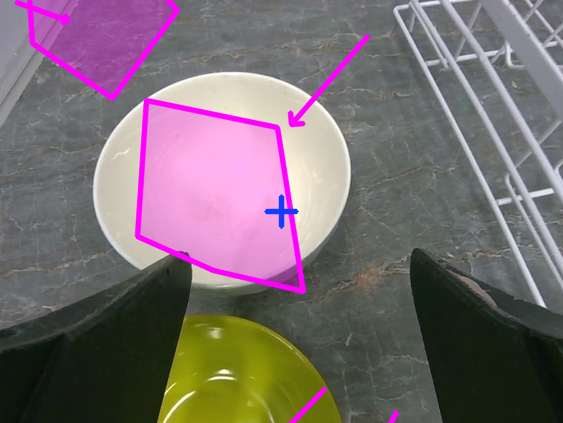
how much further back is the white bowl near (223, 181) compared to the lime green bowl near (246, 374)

approximately 4.2 cm

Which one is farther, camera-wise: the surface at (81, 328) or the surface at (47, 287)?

the surface at (47, 287)

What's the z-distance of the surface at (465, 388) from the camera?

approximately 9.6 cm

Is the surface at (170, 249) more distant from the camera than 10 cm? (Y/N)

Y

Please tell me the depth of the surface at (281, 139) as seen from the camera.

approximately 21.3 cm

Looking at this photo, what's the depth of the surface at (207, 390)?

approximately 18.6 cm

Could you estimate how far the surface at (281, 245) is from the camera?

approximately 21.1 cm

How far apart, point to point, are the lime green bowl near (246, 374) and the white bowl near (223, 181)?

approximately 10.7 cm

